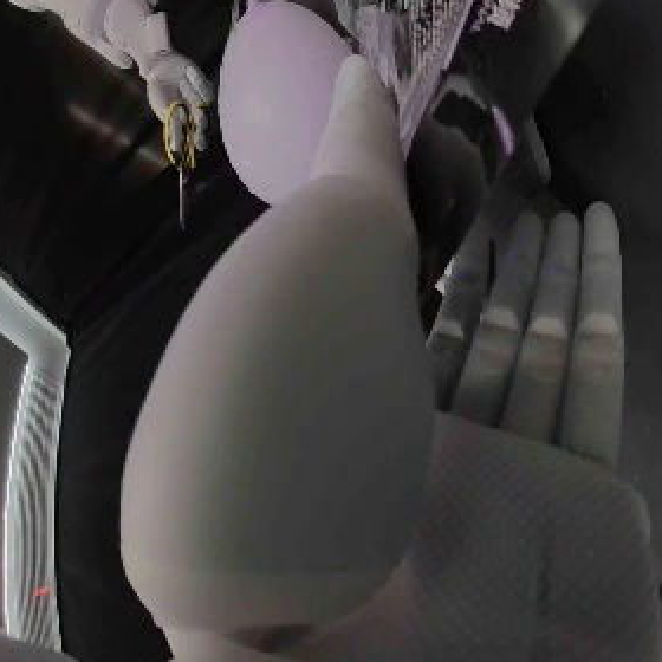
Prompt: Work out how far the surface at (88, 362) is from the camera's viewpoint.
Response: 1375 mm

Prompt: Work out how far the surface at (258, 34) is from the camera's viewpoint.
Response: 222 mm

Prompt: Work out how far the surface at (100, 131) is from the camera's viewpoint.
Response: 1094 mm

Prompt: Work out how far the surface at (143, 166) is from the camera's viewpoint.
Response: 1275 mm

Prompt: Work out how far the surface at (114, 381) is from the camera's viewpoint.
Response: 1223 mm

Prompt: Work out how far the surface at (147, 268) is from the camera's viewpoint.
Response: 1448 mm

